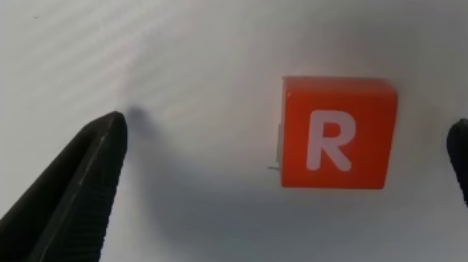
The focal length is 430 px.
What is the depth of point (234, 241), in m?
0.15
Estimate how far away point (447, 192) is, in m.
0.14
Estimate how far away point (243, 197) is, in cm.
14.0
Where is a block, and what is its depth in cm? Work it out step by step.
Location: (340, 109)
Opposite edges: (281, 131), (391, 135)
Size in the image = sqrt((391 - 281)**2 + (135 - 131)**2) = 110 px
Actual size ~ 2.9 cm
Distance from the camera = focal length * actual size / size in the image = 430 * 2.9 / 110 = 11.3 cm
